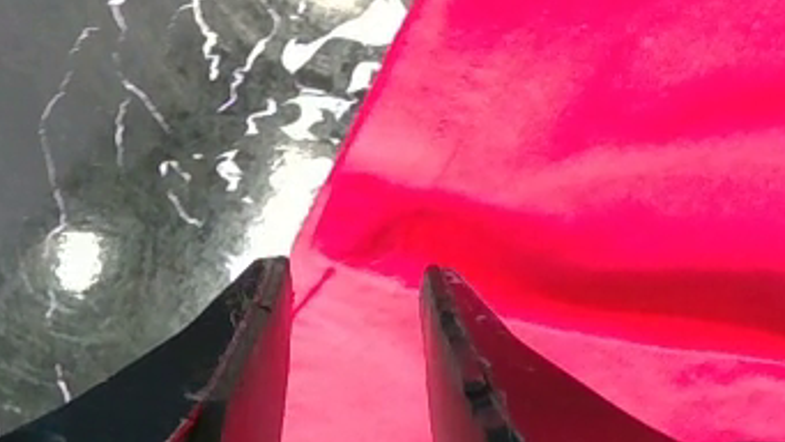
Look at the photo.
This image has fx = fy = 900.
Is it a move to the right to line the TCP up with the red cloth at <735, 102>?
Yes
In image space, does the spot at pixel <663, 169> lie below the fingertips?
No
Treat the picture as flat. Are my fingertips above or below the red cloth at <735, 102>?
Below
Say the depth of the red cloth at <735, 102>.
Around 7.0 in
